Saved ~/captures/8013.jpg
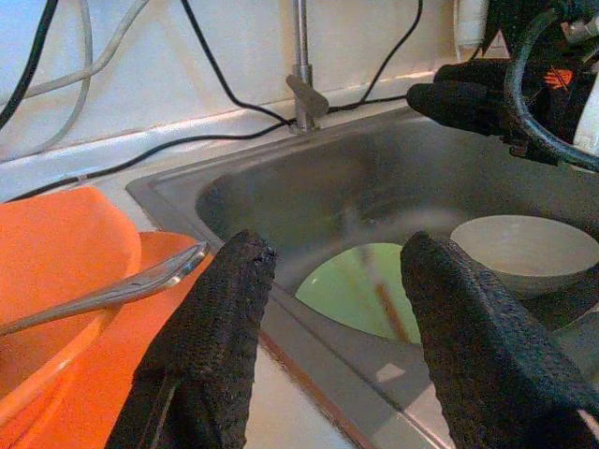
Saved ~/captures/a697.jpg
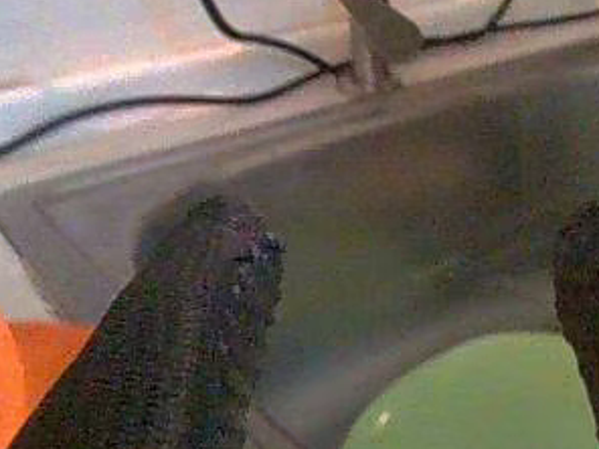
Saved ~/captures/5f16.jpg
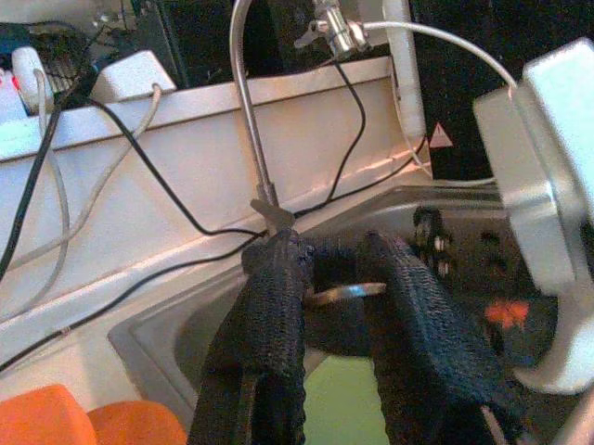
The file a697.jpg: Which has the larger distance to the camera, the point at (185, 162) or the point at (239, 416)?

point at (185, 162)

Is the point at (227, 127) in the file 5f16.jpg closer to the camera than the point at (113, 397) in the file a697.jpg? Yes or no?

no

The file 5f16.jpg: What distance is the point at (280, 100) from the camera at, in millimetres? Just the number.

618

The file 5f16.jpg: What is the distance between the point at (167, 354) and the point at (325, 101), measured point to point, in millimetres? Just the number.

511

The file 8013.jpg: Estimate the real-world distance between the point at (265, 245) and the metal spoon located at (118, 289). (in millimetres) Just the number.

57

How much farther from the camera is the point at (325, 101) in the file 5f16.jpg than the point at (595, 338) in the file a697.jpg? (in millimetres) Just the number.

595

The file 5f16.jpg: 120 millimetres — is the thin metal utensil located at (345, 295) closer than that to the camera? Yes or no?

yes

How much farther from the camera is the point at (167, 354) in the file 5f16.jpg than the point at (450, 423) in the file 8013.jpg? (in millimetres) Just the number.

281

